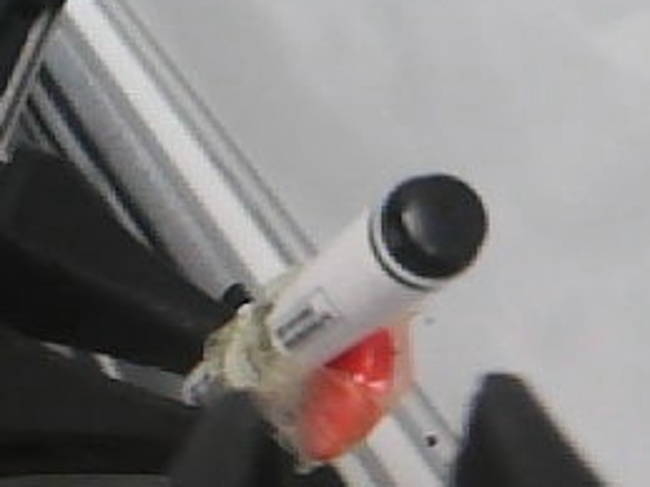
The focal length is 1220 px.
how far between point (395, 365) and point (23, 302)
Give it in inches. Approximately 3.1 inches
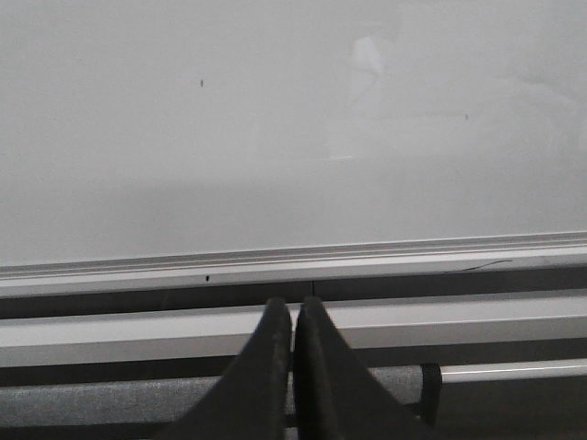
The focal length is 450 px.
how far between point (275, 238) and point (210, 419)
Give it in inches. Approximately 7.0 inches
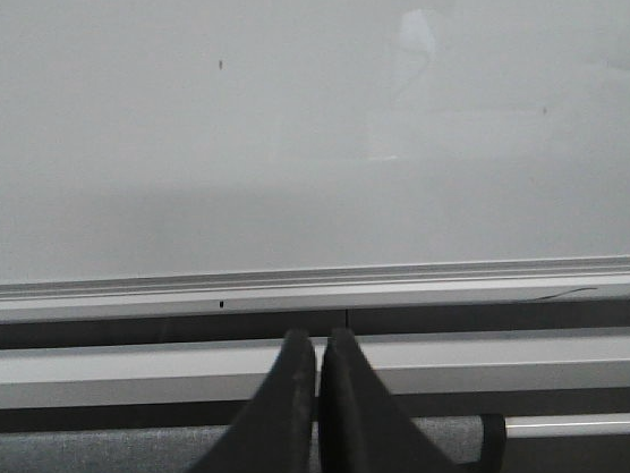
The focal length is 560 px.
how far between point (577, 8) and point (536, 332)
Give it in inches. Approximately 5.9 inches
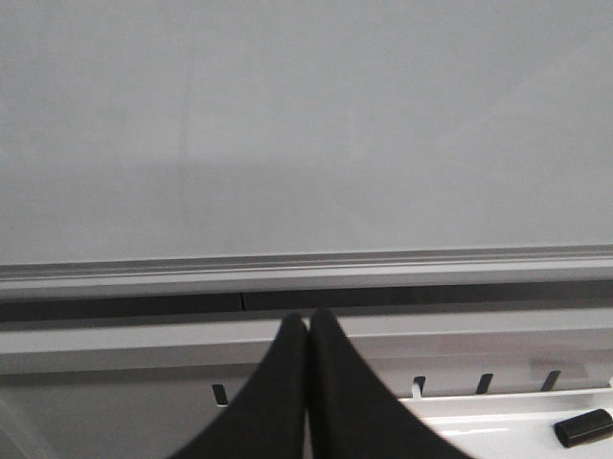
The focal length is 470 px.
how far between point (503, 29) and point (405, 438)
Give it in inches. Approximately 5.7 inches
